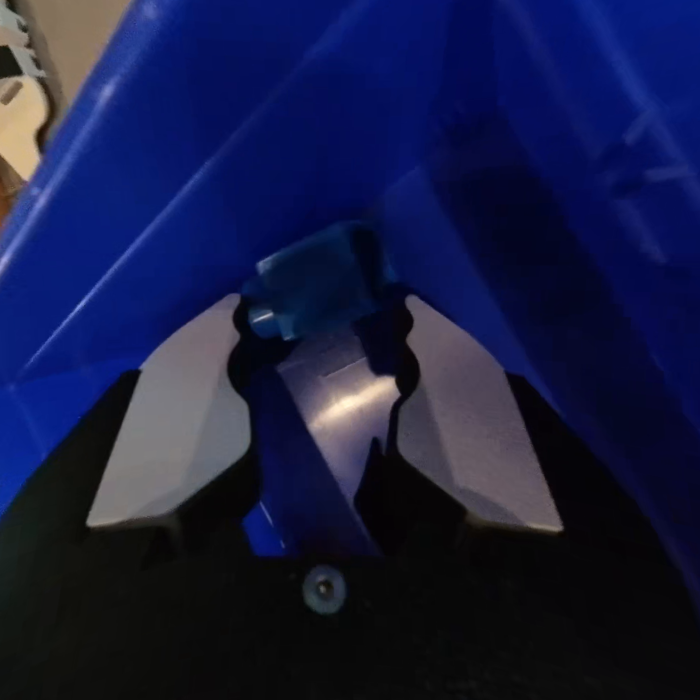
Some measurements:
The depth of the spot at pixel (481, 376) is 9.4 centimetres.
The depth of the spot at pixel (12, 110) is 19.7 centimetres.
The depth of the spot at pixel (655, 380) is 12.4 centimetres.
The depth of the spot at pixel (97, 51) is 17.7 centimetres.
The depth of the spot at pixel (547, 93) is 7.6 centimetres.
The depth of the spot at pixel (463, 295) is 13.9 centimetres.
